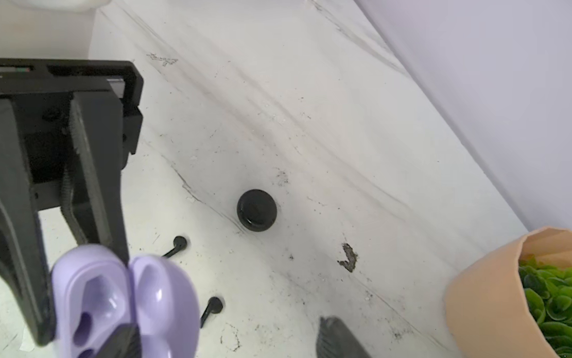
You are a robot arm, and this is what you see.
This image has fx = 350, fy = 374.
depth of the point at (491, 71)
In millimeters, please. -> About 564 millimetres.
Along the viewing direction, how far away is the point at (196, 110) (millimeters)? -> About 479 millimetres.
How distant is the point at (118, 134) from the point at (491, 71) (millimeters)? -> About 583 millimetres.
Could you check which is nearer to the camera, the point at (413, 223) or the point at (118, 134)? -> The point at (118, 134).
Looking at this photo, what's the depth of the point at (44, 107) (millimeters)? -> About 124 millimetres.
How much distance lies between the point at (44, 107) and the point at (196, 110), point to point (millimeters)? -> About 363 millimetres.
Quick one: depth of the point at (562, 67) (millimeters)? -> About 492 millimetres.
